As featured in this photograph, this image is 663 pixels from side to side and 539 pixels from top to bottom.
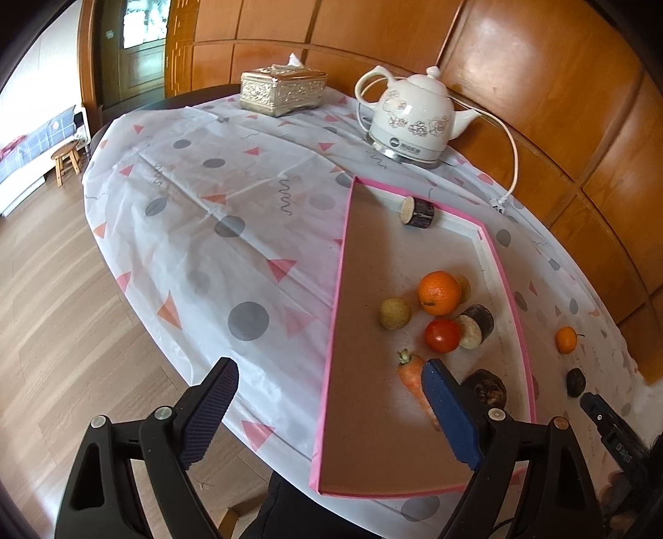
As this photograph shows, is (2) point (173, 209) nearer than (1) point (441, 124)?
Yes

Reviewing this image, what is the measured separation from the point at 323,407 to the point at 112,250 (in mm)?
264

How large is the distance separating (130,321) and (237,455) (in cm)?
52.0

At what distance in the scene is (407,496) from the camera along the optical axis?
0.104 metres

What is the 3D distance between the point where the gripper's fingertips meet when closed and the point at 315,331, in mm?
57

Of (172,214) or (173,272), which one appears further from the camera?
(172,214)

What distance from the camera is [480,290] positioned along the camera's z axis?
254mm

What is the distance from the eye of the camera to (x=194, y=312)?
7.15 inches

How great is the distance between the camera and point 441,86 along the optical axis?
0.306m

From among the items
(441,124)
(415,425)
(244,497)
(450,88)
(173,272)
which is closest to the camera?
(415,425)

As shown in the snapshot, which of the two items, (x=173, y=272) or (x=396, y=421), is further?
(x=173, y=272)

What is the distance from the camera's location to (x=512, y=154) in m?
0.374

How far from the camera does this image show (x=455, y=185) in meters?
0.356

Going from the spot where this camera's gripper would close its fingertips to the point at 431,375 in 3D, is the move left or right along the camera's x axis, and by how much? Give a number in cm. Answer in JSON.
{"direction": "right", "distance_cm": 4.5}

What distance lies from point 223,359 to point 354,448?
0.105 metres

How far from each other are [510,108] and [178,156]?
607 millimetres

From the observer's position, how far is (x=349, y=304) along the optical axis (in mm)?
203

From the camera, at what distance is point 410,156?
0.393 meters

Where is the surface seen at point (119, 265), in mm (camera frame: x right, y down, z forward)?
(-217, -25, 196)

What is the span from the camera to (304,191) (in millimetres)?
285

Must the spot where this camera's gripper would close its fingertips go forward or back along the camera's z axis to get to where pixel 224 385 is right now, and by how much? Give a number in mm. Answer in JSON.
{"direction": "back", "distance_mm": 38}

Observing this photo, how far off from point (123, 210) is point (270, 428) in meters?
0.286

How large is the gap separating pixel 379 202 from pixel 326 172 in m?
0.084

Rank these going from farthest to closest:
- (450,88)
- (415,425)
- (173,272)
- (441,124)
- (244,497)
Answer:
1. (244,497)
2. (450,88)
3. (441,124)
4. (173,272)
5. (415,425)

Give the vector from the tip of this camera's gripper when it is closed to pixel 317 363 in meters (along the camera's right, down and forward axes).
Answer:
(-0.009, 0.018, 0.044)

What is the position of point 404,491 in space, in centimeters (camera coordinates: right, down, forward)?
(4.6, 12.5, 11.5)

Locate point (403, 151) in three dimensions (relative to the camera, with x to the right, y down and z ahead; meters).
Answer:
(0.130, -0.241, 0.389)
